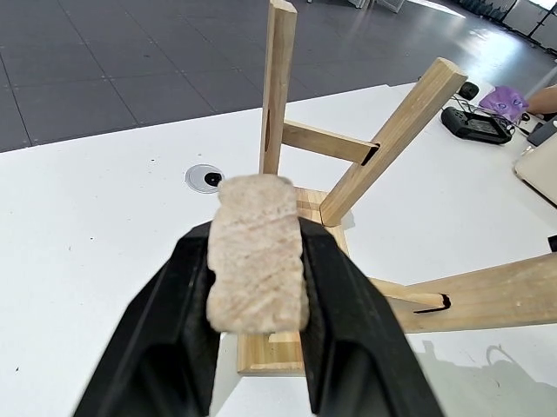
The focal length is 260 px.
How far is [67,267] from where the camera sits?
0.871ft

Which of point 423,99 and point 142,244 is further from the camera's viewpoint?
point 142,244

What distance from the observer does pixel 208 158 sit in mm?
407

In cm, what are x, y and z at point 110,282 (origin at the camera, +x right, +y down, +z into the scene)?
(-16.6, 6.5, 26.7)

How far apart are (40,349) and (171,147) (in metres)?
0.287

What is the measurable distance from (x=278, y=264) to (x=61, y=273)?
0.293 meters

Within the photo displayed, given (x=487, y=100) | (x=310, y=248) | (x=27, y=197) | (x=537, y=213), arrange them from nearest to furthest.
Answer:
1. (x=310, y=248)
2. (x=27, y=197)
3. (x=537, y=213)
4. (x=487, y=100)

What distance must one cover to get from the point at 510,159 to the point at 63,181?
37.59 inches

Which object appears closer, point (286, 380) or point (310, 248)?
point (310, 248)

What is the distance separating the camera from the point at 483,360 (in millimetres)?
317

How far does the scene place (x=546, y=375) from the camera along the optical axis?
32.5cm

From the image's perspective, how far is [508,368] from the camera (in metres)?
0.319

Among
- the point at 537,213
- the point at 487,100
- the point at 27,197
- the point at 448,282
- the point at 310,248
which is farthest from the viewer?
the point at 487,100

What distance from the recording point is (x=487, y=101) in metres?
0.831

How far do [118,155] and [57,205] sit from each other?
101 millimetres

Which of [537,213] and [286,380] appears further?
[537,213]

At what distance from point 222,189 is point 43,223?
314 mm

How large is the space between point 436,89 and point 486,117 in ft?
2.396

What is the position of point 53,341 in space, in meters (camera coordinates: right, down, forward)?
(-0.191, 0.107, 0.226)

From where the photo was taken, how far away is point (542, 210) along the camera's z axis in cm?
57.2

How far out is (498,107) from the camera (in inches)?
32.10

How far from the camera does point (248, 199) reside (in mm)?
73

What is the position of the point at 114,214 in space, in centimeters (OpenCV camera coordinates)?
(-18.9, -0.5, 31.3)
